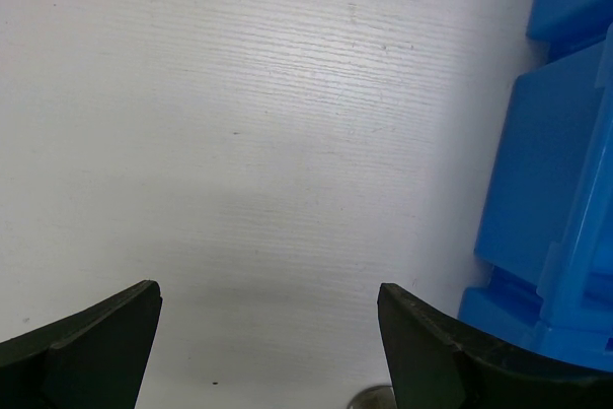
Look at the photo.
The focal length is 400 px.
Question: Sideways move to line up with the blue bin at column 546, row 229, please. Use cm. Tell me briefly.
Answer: Looks like 15.0 cm to the right.

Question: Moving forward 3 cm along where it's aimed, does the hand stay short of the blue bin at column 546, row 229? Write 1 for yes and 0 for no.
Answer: 1

